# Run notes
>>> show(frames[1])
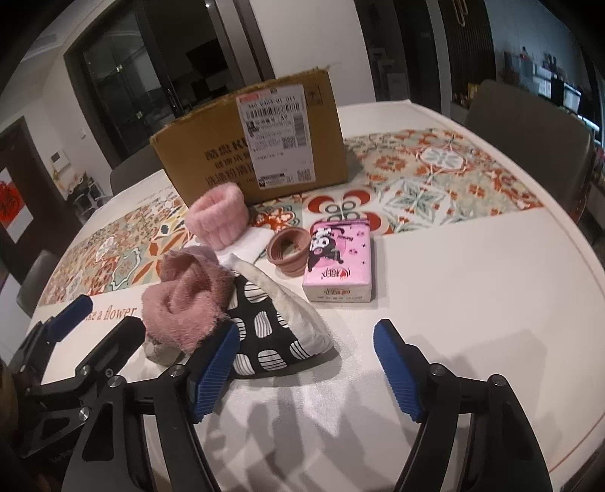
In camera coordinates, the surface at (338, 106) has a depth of 48in.
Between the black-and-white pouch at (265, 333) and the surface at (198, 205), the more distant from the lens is the surface at (198, 205).
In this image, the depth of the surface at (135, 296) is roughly 10in.
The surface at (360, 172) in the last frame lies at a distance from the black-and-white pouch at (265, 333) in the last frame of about 10in.
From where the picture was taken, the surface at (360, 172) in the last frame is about 12in away.
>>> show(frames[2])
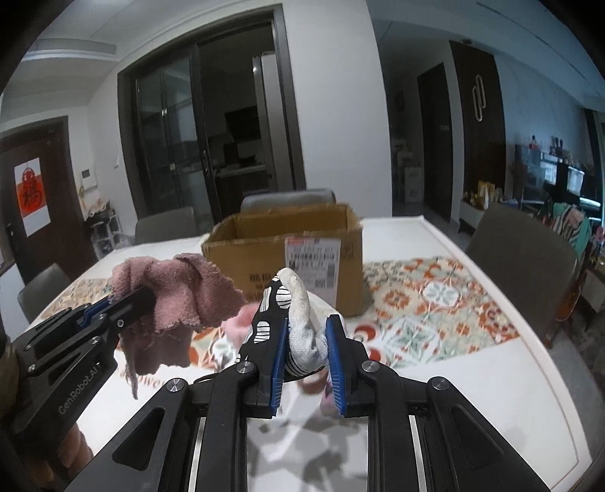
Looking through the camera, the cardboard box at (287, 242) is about 12in away.
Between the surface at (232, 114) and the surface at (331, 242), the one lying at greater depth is the surface at (232, 114).
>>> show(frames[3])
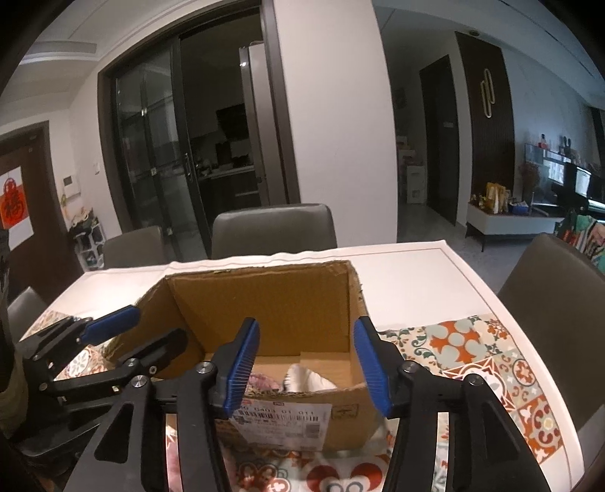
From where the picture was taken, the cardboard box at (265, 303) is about 10in away.
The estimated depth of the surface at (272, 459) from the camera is 7in.
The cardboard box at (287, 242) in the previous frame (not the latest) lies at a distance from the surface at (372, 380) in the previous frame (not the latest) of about 10in.
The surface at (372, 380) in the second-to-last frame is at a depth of 3in.
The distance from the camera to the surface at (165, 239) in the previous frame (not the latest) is 34in.
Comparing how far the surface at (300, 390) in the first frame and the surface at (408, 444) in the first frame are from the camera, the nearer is the surface at (408, 444) in the first frame.
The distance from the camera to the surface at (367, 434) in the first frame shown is 4in.
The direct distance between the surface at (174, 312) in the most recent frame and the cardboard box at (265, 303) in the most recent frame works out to 5in.
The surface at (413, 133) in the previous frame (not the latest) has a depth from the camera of 116in.
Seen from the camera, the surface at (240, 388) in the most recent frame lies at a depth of 3in.
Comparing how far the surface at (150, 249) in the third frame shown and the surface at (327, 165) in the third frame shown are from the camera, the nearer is the surface at (150, 249) in the third frame shown.
